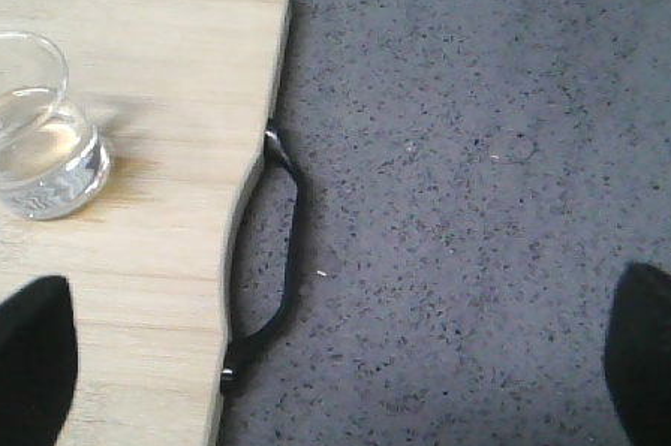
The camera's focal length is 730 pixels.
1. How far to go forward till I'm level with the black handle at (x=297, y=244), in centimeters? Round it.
16 centimeters
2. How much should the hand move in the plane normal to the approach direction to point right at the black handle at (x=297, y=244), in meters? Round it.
left by 0.02 meters, down by 0.08 meters
